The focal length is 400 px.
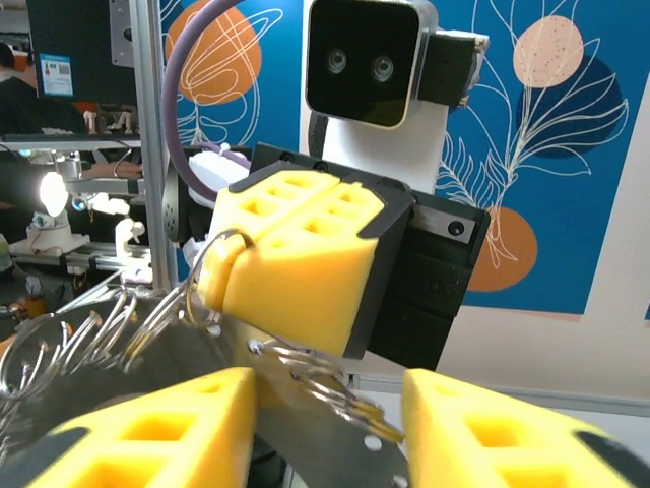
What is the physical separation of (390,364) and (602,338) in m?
0.400

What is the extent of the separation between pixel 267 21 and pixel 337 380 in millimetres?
664

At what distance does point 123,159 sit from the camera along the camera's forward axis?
2.709 feet

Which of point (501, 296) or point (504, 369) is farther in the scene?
point (504, 369)

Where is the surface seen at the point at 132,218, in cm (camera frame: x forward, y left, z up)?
(118.1, 56.6, 7.7)

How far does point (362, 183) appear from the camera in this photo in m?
0.139

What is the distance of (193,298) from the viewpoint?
0.335ft

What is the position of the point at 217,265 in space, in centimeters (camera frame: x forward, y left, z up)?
(8.9, 2.4, -0.5)

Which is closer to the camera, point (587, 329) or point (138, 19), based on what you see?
point (138, 19)

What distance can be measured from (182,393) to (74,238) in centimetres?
135.9

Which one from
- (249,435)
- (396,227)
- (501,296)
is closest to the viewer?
(249,435)

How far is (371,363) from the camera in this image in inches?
31.34

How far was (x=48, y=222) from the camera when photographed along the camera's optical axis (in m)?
1.156

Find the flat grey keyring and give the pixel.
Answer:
(163,318)

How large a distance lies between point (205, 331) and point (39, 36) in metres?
0.820

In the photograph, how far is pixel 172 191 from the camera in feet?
1.467

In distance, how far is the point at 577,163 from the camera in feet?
2.133

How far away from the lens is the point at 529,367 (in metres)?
0.776
